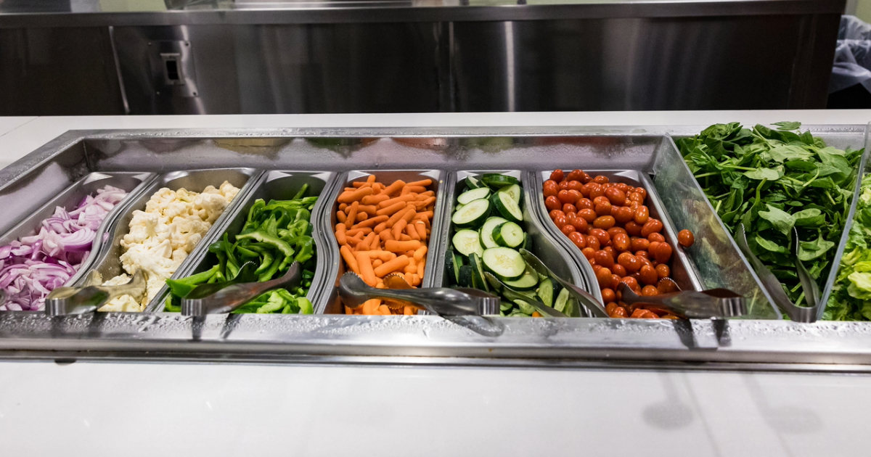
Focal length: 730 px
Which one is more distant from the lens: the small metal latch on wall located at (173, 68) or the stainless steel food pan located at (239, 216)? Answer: small metal latch on wall
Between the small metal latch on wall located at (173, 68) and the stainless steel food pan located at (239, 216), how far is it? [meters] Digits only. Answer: 1.33
